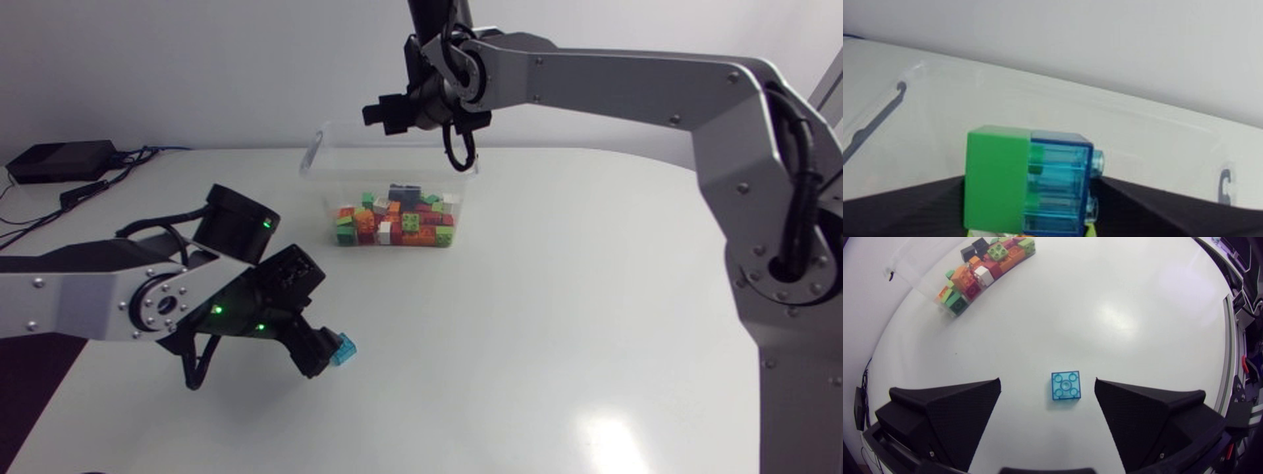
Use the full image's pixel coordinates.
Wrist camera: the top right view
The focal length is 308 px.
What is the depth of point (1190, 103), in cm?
49.0
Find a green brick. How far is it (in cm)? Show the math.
Position in the image: (997, 182)
Endpoints: (967, 176), (1026, 181)
Size in pixels = √((1026 − 967)² + (181 − 176)²) = 59 px
Actual size ≈ 2.1 cm
Distance = focal length × actual size / size in pixels = 308 × 2.1 / 59 = 11.0 cm
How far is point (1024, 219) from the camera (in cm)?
10.6
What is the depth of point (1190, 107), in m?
0.495
